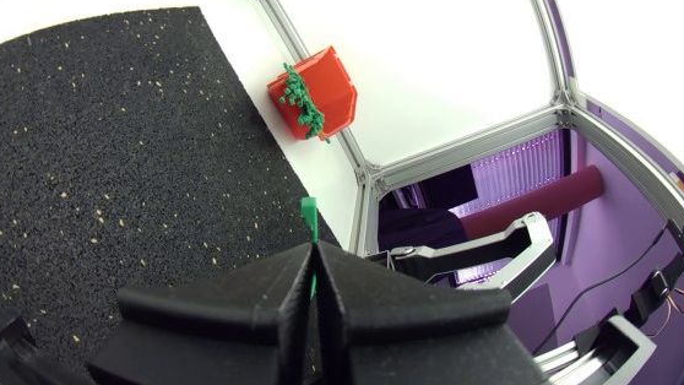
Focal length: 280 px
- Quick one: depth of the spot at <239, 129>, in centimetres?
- It's roughly 37.1 centimetres from the lens.
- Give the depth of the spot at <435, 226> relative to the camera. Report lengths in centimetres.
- Maybe 113.0 centimetres.
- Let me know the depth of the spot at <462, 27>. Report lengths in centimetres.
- 62.6 centimetres or so.
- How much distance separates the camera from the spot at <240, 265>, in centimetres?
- Close to 29.9 centimetres.
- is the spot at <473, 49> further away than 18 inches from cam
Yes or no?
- Yes
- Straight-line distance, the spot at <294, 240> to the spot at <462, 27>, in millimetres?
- It's about 705 millimetres.
